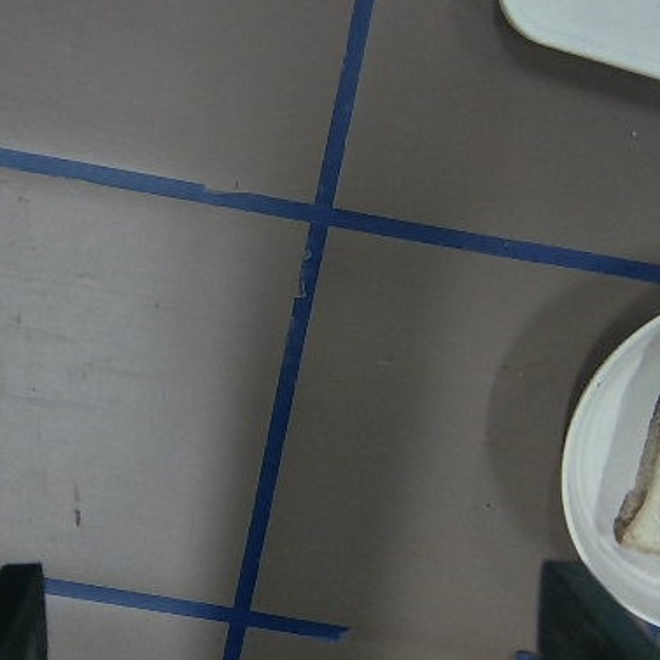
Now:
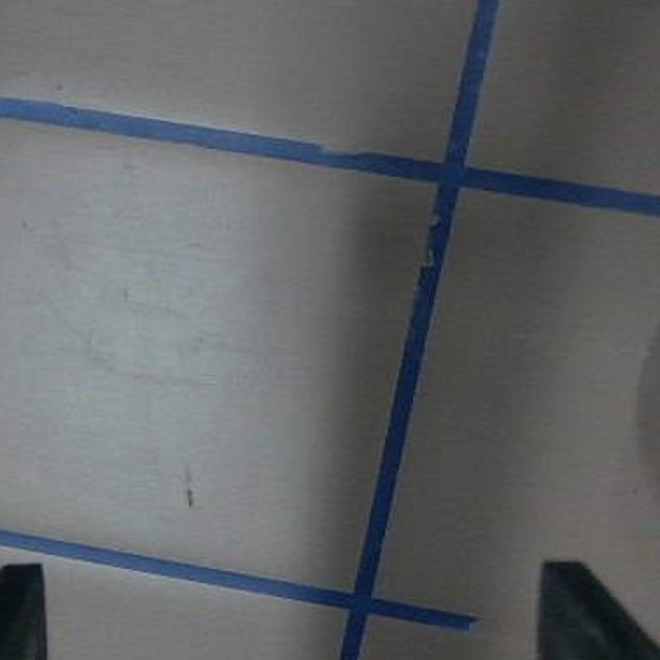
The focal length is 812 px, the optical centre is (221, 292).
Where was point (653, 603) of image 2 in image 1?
[505, 609]
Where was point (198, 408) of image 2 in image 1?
[87, 430]
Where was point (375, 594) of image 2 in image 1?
[253, 607]
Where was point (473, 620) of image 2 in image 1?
[343, 630]
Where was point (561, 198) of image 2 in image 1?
[417, 238]
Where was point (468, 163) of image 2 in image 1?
[336, 205]
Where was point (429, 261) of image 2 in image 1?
[302, 293]
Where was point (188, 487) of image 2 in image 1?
[76, 507]
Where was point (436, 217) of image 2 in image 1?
[308, 253]
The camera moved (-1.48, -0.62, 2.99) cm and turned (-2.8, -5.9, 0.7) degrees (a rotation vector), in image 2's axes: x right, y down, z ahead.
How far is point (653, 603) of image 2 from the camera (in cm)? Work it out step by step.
Match in image 1: (505, 609)
Lens distortion: small
Corrected for the turn = (505, 609) rotated by (2.8, 5.9, -0.7) degrees = (600, 572)
Disparity in x = 600 - 653 = -53 px
Pixels from centre = 600 - 221 = 379 px
Depth = (focal length · move right - pixels from centre · move ahead) / disparity = (812 · (-1.48) - 379 · 2.99) / (-53) = (-1201.76 - 1133.21) / (-53) = -2334.97 / (-53) = 44.1 cm
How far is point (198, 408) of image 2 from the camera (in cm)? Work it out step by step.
Match in image 1: (87, 430)
Lens distortion: small
Corrected for the turn = (87, 430) rotated by (2.8, 5.9, -0.7) degrees = (174, 389)
Disparity in x = 174 - 198 = -24 px
Pixels from centre = 174 - 221 = -47 px
Depth = (focal length · move right - pixels from centre · move ahead) / disparity = (812 · (-1.48) - (-47) · 2.99) / (-24) = (-1201.76 - (-140.53)) / (-24) = -1061.23 / (-24) = 44.2 cm
